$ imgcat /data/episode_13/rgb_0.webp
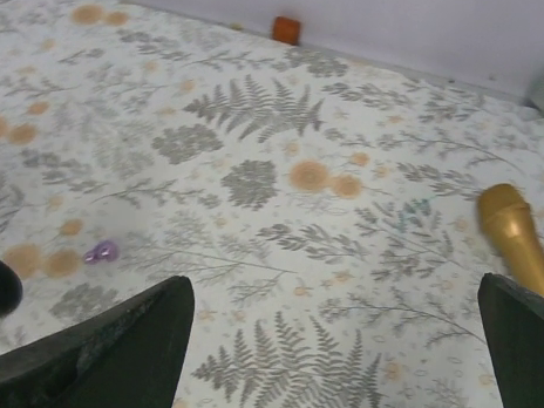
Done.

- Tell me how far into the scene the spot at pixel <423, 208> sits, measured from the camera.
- 497 mm
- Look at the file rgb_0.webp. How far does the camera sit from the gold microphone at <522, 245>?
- 428 mm
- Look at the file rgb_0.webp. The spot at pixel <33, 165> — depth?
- 566 mm
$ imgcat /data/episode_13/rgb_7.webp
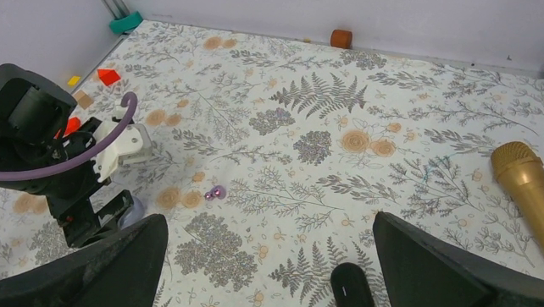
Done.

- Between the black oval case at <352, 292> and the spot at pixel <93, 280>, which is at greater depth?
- the black oval case at <352, 292>
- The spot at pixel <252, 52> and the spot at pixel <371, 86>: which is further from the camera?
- the spot at pixel <252, 52>
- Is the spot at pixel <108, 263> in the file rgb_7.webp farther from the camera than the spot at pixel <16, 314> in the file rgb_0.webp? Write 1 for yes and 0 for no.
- 0
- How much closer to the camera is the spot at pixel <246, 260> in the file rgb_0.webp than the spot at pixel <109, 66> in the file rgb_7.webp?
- 315 mm
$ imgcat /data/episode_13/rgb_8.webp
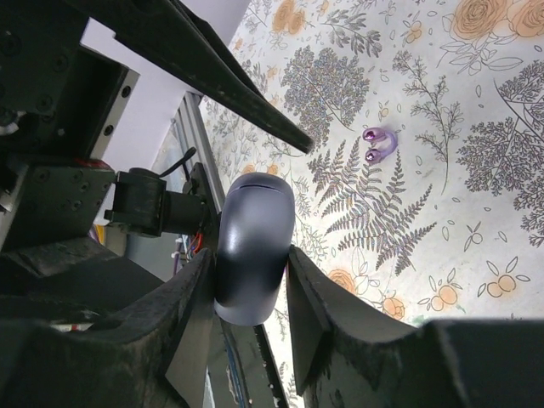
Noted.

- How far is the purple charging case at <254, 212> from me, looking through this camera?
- 128 mm
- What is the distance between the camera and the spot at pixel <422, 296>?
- 263 mm
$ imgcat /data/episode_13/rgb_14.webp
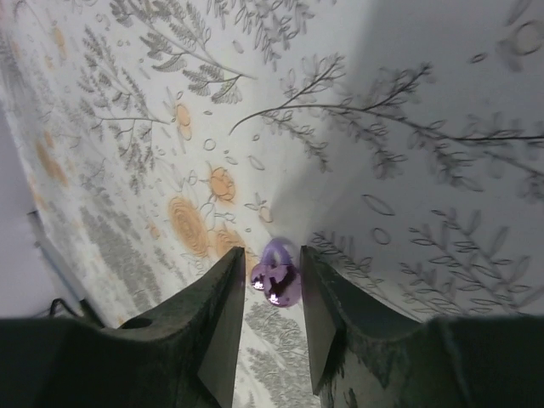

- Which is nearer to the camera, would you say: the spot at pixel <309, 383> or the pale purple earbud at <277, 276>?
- the pale purple earbud at <277, 276>
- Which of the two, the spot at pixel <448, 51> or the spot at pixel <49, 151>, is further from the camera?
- the spot at pixel <49, 151>
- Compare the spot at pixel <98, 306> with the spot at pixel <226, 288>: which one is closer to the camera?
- the spot at pixel <226, 288>
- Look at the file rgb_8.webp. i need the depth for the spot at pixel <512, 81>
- 239 mm
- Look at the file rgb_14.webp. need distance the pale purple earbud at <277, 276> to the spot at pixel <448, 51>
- 105 mm
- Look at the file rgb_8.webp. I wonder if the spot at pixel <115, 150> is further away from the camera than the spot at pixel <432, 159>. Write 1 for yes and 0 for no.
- 1
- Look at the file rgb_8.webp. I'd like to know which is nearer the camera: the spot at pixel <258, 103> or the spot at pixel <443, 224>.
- the spot at pixel <258, 103>
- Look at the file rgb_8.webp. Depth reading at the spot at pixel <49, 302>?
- 127 mm
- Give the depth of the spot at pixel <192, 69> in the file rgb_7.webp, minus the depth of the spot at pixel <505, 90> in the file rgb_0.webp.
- 142 mm
